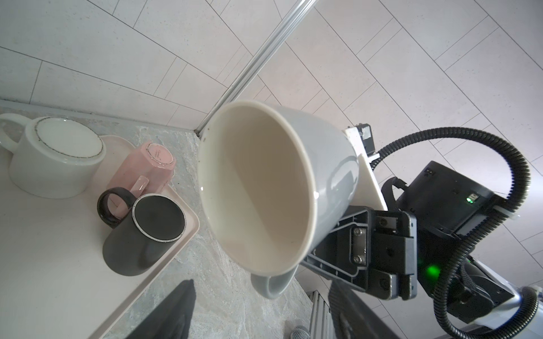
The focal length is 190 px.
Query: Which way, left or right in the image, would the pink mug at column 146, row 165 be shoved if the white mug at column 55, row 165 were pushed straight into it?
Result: right
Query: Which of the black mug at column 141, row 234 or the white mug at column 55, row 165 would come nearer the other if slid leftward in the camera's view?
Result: the black mug
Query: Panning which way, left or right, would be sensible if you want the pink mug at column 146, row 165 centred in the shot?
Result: left
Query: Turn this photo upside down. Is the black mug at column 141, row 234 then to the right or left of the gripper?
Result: right
